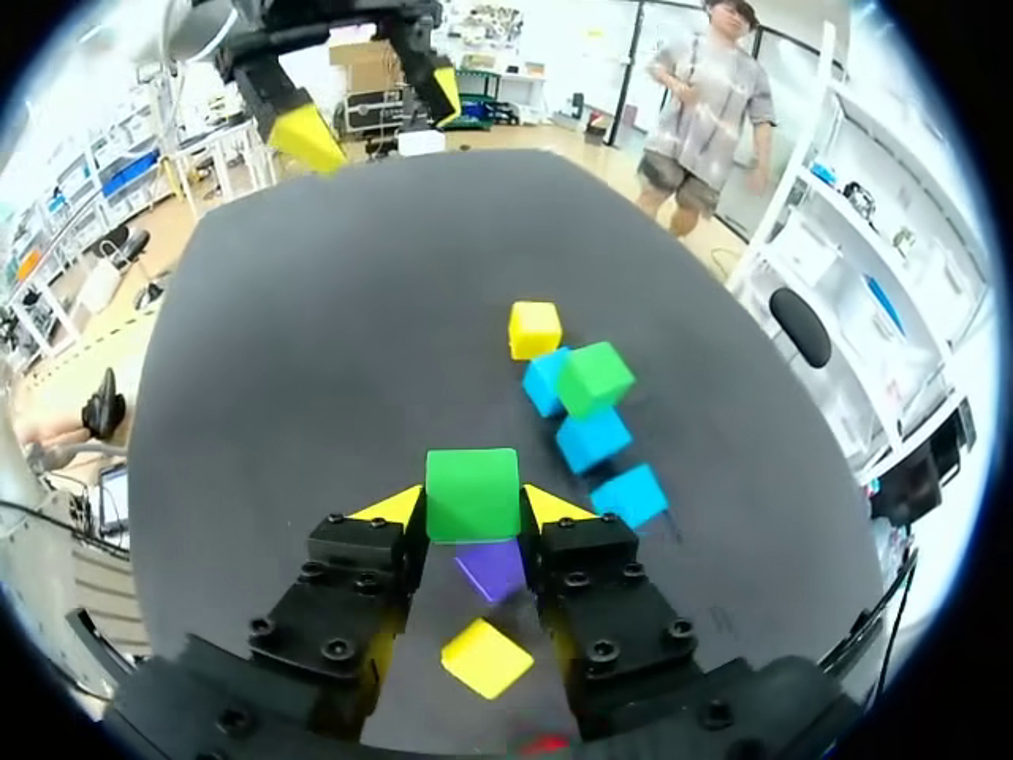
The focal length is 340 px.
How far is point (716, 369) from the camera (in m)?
0.26
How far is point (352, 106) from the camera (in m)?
2.26
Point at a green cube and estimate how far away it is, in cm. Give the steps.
Position in the image: (472, 494)
Edges: (426, 497), (518, 494)
Apparent size = √((518 − 426)² + (497 − 494)²) = 92 px
Actual size ≈ 2.8 cm
Depth = focal length × actual size ÷ apparent size = 340 × 2.8 ÷ 92 = 10.3 cm
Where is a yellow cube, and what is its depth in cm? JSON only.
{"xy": [486, 656], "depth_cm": 10.7}
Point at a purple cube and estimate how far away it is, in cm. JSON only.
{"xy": [491, 567], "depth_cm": 13.4}
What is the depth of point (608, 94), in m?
3.03
